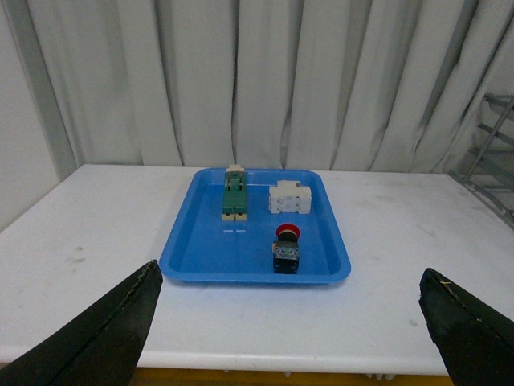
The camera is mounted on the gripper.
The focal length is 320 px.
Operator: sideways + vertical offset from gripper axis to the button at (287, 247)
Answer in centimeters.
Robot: Right 3.7cm, then down 22.4cm
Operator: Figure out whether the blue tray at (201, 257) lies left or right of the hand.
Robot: Left
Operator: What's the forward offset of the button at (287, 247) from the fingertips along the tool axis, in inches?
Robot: About 11.4in
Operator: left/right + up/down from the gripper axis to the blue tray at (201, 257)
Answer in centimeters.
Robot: Left 9.4cm, then down 25.7cm
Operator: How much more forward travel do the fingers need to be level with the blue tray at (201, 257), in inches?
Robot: About 12.0in
